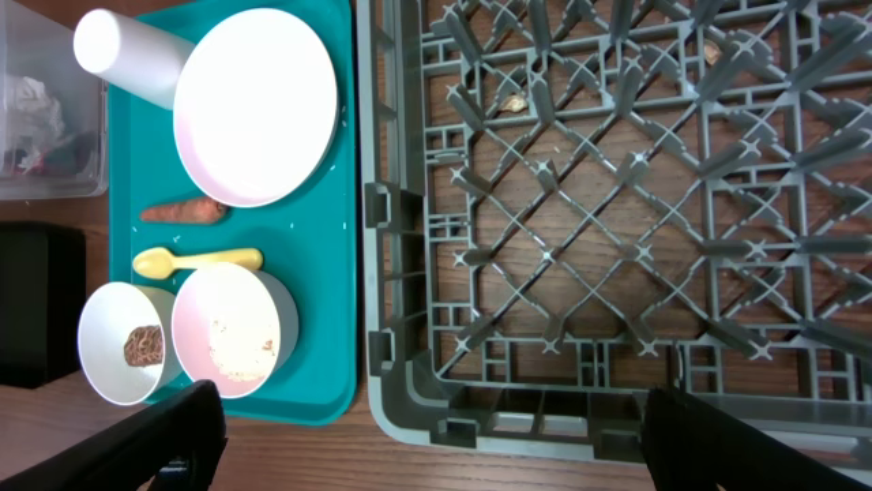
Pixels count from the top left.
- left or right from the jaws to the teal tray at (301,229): Left.
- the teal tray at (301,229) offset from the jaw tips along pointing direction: 310 millimeters.
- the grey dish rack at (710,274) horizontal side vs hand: Right.
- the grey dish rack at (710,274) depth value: 301 millimeters.
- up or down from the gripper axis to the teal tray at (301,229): Down.
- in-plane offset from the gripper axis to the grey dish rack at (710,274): Right by 189 millimeters, then down by 73 millimeters.
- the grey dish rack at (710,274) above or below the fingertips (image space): Above.
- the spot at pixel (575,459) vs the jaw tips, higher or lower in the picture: Lower.
